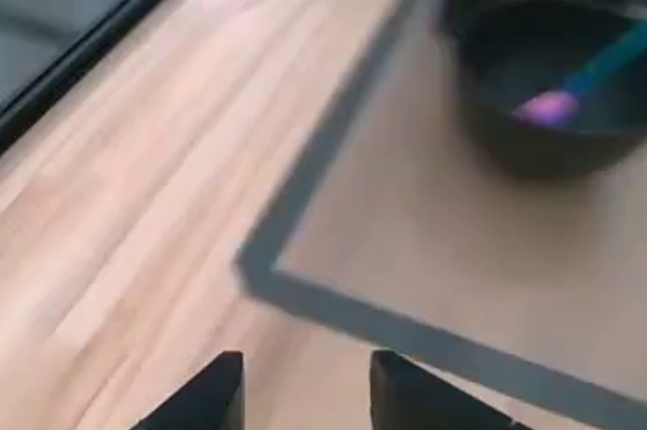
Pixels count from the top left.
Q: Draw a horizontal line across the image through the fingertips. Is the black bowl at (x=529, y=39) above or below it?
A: above
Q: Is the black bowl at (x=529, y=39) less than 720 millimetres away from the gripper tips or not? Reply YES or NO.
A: YES
